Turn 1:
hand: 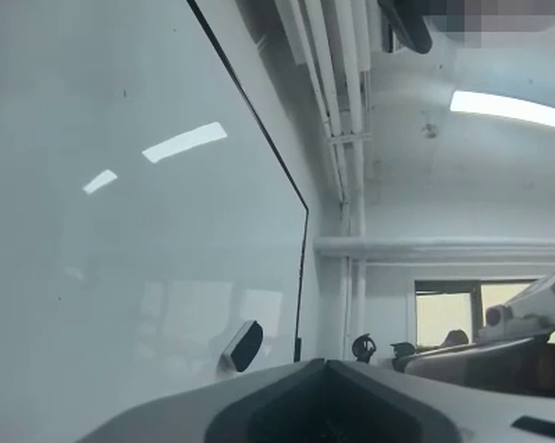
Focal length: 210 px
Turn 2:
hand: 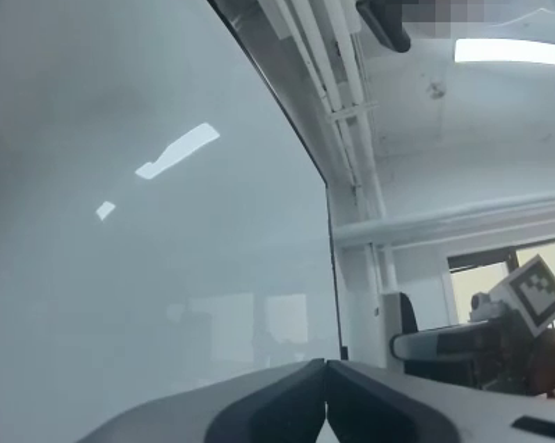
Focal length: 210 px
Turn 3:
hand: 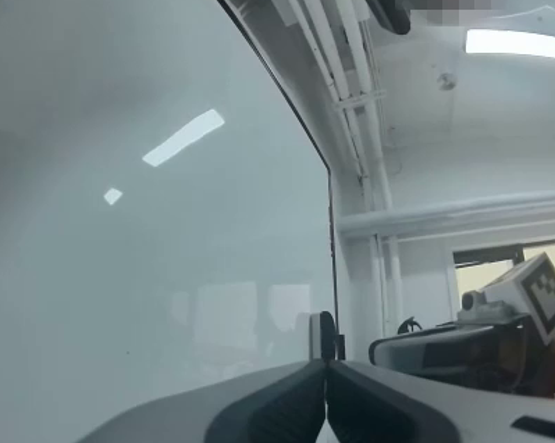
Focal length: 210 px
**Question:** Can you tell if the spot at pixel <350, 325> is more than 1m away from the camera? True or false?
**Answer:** True.

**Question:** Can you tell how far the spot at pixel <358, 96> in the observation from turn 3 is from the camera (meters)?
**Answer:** The depth is 1.48m.

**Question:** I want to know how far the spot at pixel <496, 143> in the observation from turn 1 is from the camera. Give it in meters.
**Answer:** The camera is 1.75m from the spot at pixel <496, 143> in the observation from turn 1.

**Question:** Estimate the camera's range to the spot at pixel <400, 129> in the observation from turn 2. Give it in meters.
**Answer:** The depth is 2.33m.

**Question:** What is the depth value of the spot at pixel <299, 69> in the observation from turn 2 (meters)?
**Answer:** I'd say 1.80m.

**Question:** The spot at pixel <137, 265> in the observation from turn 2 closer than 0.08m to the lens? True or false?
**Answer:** False.

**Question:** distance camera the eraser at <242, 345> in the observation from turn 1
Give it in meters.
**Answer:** About 0.40m.

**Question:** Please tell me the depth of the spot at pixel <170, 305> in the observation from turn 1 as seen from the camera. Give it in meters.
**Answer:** Maybe 0.30m.

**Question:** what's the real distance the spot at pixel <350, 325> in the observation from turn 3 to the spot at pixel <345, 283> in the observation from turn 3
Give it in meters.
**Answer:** Looks like 0.47m.

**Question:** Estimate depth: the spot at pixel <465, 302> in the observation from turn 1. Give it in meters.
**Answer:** Approximately 1.90m.

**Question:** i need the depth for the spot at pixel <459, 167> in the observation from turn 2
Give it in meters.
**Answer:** About 1.96m.

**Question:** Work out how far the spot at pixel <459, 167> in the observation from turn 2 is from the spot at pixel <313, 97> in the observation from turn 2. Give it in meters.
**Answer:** The distance is about 1.90m.

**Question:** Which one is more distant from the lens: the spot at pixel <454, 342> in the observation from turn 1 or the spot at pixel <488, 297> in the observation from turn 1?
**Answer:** the spot at pixel <488, 297> in the observation from turn 1

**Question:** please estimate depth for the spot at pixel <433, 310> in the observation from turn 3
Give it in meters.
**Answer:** 1.62m.

